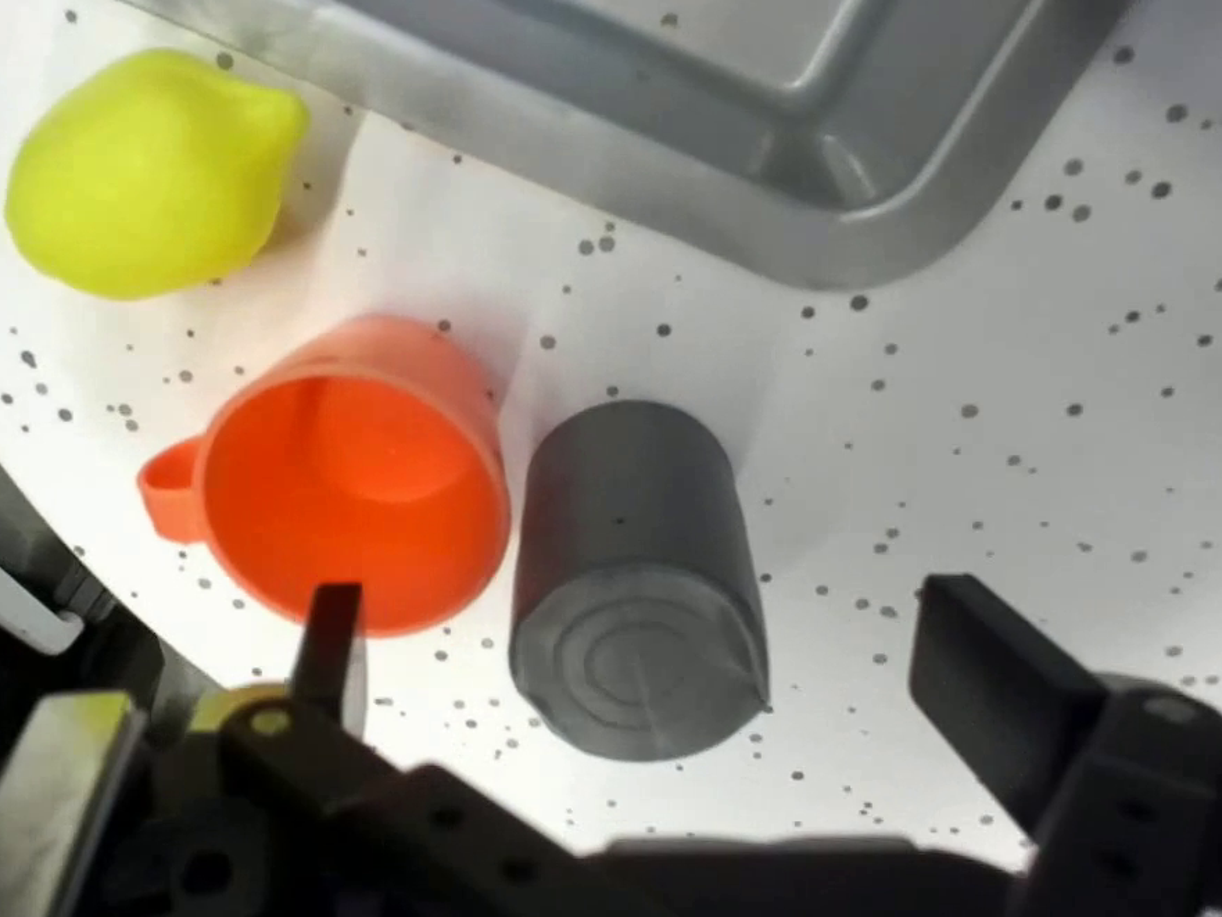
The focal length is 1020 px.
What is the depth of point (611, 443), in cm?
19.4
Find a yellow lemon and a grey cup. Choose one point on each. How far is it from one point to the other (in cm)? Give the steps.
Yellow lemon: at (147, 172), depth ≈ 16.3 cm
Grey cup: at (633, 555), depth ≈ 16.2 cm
Offset across the image ≈ 9.9 cm
Depth offset = 16.3 - 16.2 = 0.1 cm
Straight-line distance = sqrt(offset across the image^2 + depth offset^2) = sqrt(9.9^2 + 0.1^2) = 9.9 cm
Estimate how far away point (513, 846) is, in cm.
8.5
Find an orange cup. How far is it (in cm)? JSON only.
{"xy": [355, 477], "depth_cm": 22.1}
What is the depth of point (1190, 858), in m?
0.086
